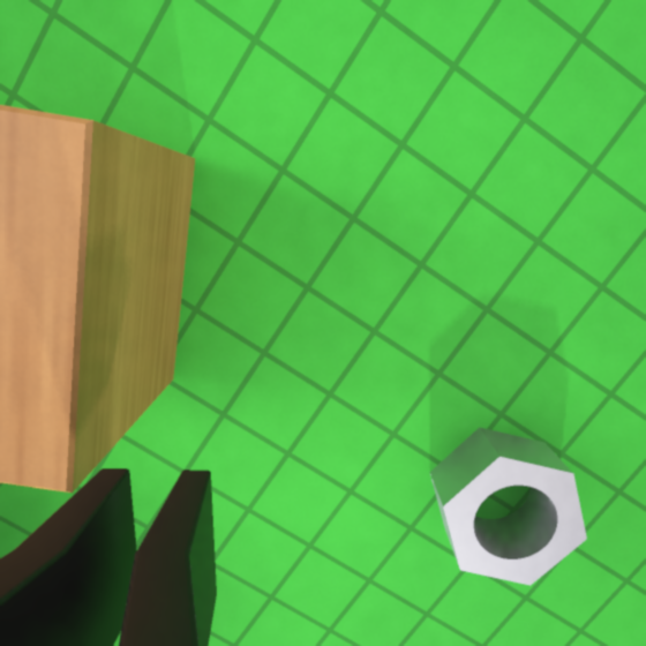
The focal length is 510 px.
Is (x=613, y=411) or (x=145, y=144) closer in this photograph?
(x=145, y=144)

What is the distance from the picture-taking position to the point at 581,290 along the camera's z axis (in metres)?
0.130

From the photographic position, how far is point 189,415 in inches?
5.44

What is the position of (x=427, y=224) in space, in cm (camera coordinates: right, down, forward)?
(2.6, -2.4, 12.7)

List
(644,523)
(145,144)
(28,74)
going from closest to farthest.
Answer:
(145,144) → (28,74) → (644,523)

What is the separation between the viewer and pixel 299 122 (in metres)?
0.122

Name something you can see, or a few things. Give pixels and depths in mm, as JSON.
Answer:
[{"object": "cube", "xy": [83, 288], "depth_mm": 74}, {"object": "nut", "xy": [518, 532], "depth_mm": 137}]

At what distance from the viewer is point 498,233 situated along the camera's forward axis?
0.127 metres

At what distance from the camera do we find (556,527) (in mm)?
126

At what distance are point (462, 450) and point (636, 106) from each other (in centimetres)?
9.4

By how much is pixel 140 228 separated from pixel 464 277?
0.078 metres

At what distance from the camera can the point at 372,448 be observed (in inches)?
5.51

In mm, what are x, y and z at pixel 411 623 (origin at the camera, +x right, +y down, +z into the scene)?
(26, 90, 152)

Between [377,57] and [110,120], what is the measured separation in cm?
6.5

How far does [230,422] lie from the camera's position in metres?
0.139

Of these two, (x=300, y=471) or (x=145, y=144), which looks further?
(x=300, y=471)

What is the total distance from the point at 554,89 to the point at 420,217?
0.138ft

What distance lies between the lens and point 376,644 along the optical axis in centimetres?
15.4
